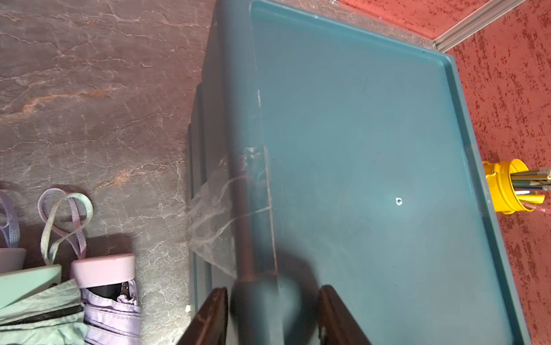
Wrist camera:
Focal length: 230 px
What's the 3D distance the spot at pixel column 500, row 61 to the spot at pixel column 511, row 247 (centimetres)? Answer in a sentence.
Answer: Measured in 3D, the distance from the spot at pixel column 500, row 61 to the spot at pixel column 511, row 247 is 42.7 cm.
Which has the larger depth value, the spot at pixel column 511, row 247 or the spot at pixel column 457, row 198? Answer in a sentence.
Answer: Between the spot at pixel column 511, row 247 and the spot at pixel column 457, row 198, the greater distance from the camera belongs to the spot at pixel column 511, row 247.
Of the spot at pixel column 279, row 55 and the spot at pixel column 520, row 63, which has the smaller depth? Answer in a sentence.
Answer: Of the spot at pixel column 279, row 55 and the spot at pixel column 520, row 63, the shallower in depth is the spot at pixel column 279, row 55.
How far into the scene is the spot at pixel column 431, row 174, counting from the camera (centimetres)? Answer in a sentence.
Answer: The distance from the camera to the spot at pixel column 431, row 174 comes out to 15.1 cm.
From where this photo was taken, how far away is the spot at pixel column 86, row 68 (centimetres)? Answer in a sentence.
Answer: The spot at pixel column 86, row 68 is at a depth of 27.0 cm.
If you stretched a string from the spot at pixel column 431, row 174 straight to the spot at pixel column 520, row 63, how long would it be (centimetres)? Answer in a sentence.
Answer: A straight line from the spot at pixel column 431, row 174 to the spot at pixel column 520, row 63 would be 65.7 cm long.
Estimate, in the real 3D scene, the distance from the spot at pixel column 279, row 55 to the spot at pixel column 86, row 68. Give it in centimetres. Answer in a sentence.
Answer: In the real scene, the spot at pixel column 279, row 55 and the spot at pixel column 86, row 68 are separated by 28.4 cm, point to point.
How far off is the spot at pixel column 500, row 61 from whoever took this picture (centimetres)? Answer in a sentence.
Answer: The camera sees the spot at pixel column 500, row 61 at a depth of 57.1 cm.
